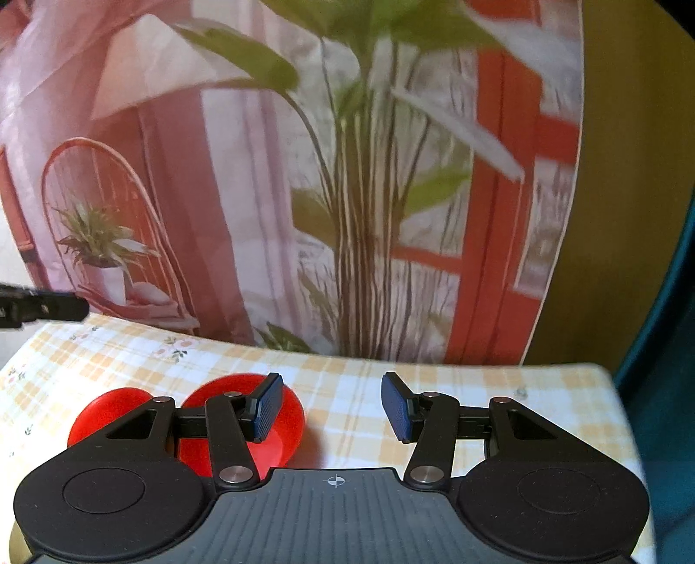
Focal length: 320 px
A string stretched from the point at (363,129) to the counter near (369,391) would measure 10.3 in.
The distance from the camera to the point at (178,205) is 15.0 in.
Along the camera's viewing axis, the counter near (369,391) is 13.0 in out.
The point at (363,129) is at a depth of 10.8 in.
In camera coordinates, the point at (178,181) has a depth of 14.1 in.
